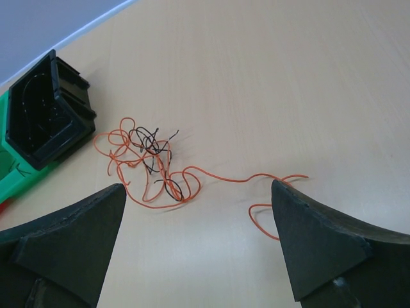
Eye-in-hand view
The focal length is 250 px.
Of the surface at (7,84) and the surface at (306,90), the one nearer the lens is the surface at (306,90).
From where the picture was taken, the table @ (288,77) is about 11.6 in away.
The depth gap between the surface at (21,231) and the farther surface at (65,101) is 11.8 in.
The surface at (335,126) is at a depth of 9.8 in.
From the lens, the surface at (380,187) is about 8.4 in away.
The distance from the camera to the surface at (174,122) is 13.8 in.
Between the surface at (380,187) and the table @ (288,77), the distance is 6.0 in.
